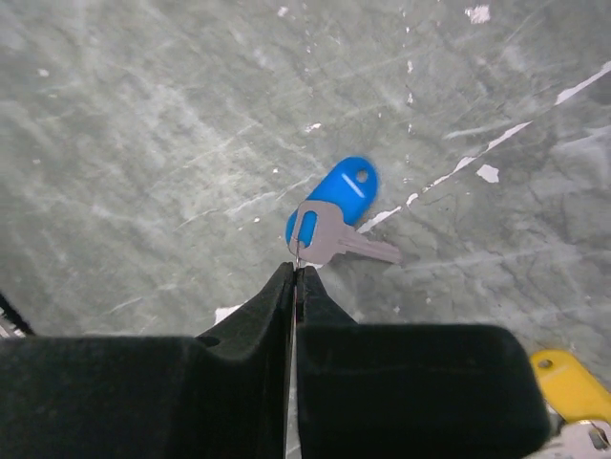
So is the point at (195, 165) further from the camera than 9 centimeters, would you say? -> Yes
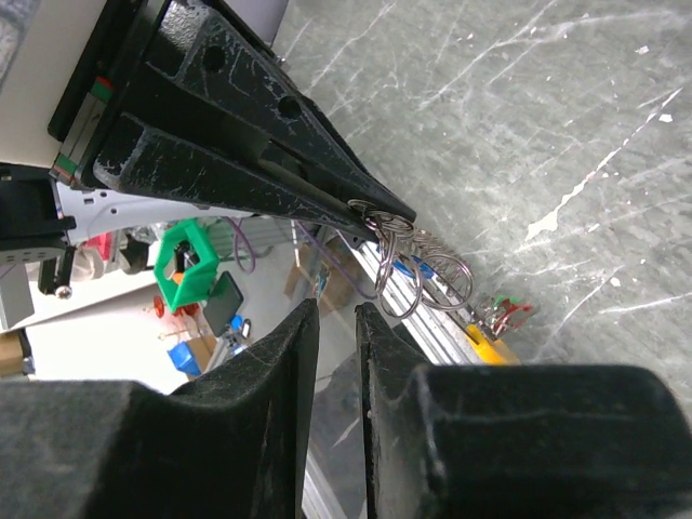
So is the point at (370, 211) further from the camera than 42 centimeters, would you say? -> No
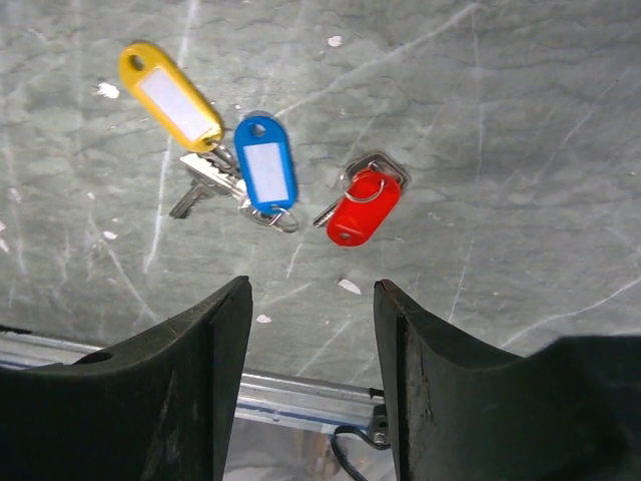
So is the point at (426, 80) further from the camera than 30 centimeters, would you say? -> No
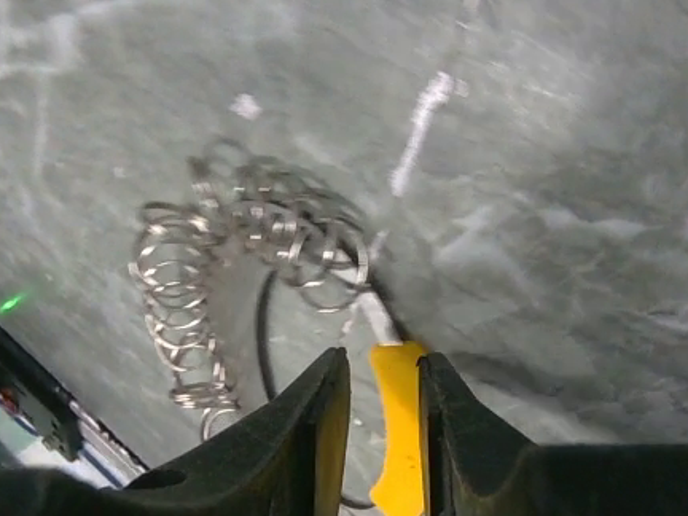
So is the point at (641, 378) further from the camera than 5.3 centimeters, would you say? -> Yes
